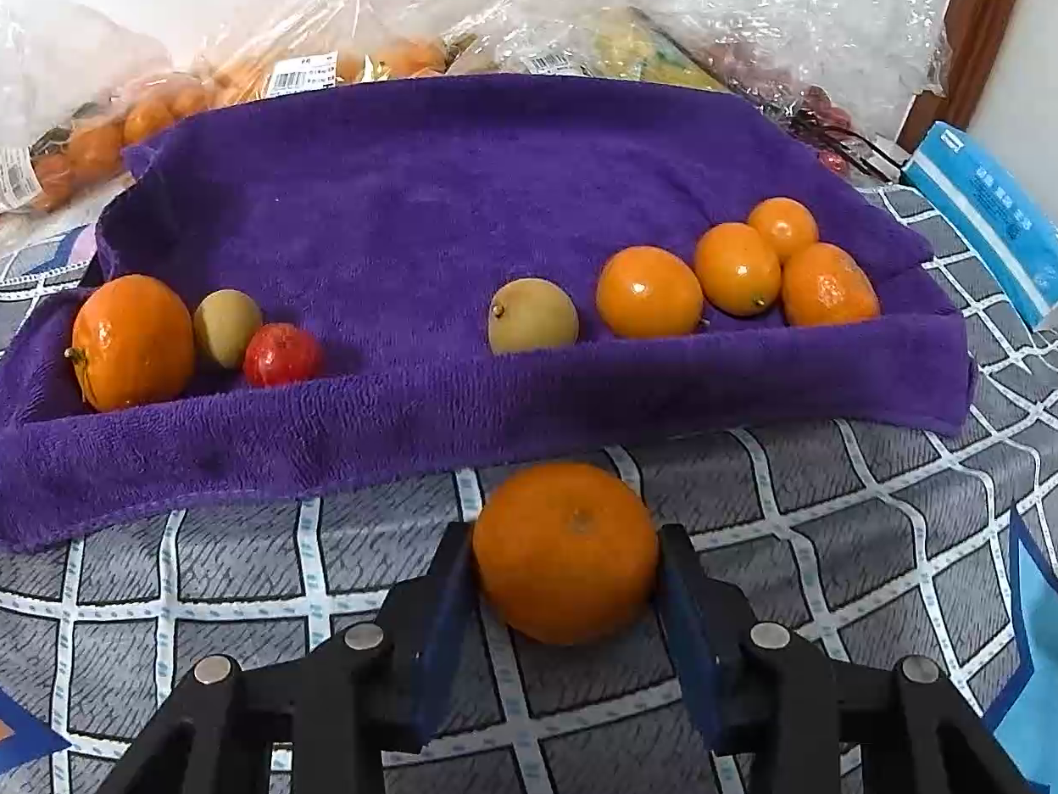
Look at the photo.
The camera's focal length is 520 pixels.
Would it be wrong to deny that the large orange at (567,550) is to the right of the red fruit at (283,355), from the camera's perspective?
yes

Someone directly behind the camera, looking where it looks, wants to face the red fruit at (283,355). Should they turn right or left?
left

